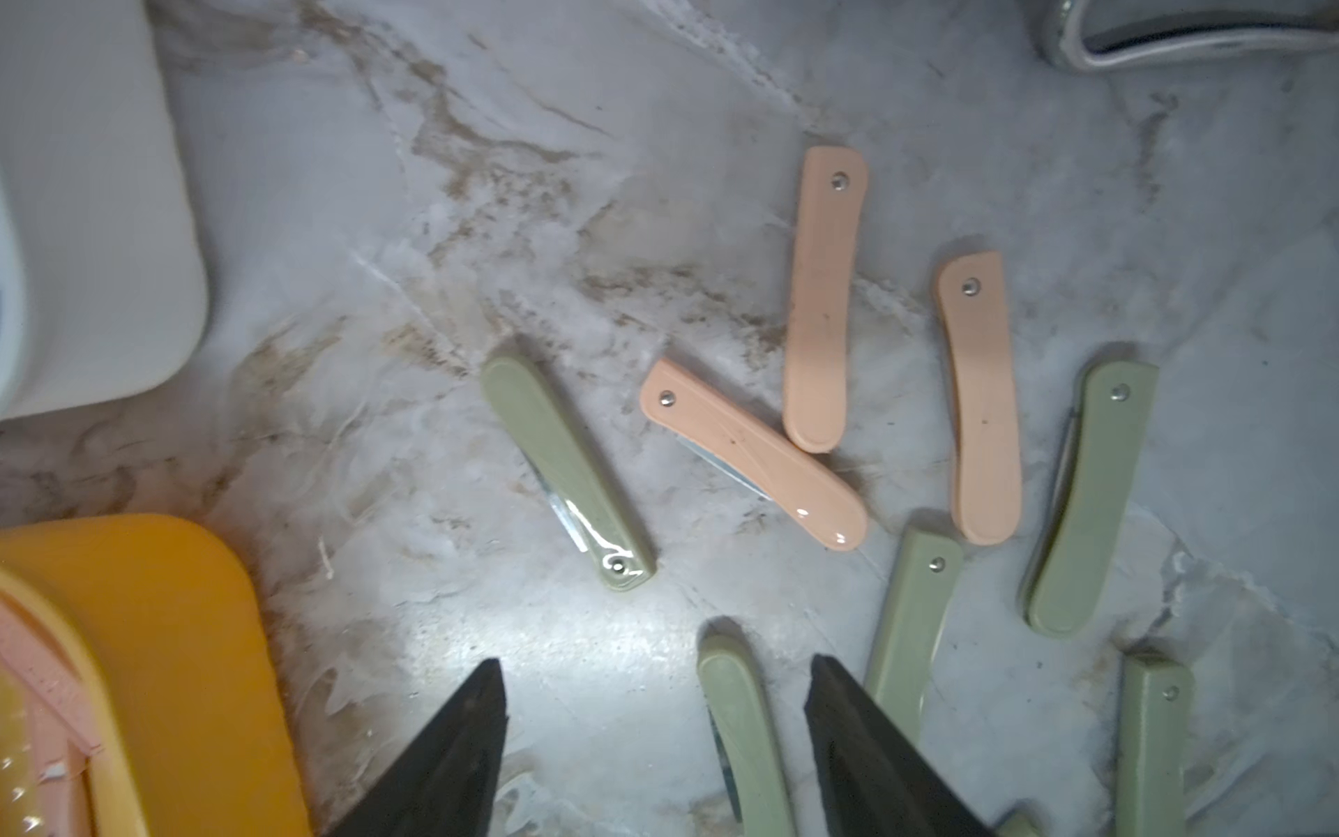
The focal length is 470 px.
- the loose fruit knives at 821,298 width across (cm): 2.0
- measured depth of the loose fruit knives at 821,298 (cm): 16.5
